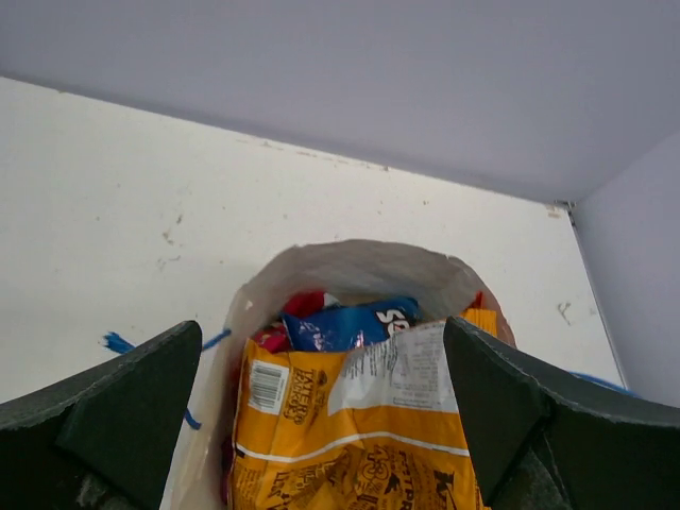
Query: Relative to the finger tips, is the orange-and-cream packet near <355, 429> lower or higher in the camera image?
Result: lower
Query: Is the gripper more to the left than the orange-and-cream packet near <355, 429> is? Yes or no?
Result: yes
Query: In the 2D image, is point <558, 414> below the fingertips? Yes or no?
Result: yes
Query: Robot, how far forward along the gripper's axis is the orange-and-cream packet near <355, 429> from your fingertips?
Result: 1.3 in
